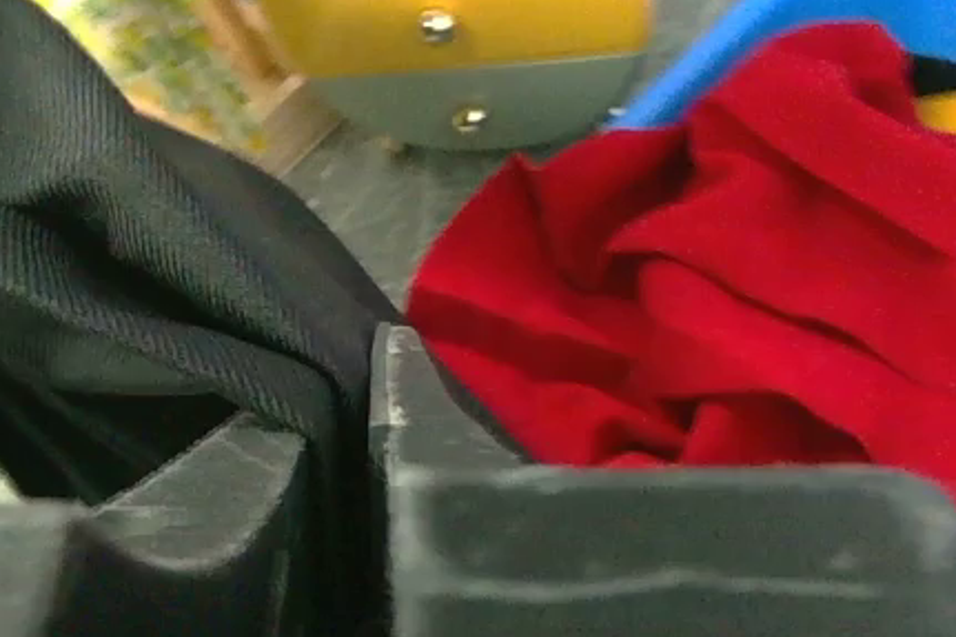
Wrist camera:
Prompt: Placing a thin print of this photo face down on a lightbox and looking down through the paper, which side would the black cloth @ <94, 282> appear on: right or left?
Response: Right.

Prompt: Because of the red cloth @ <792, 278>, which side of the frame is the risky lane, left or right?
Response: Right.

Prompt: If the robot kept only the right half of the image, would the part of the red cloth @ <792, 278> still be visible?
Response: Yes.

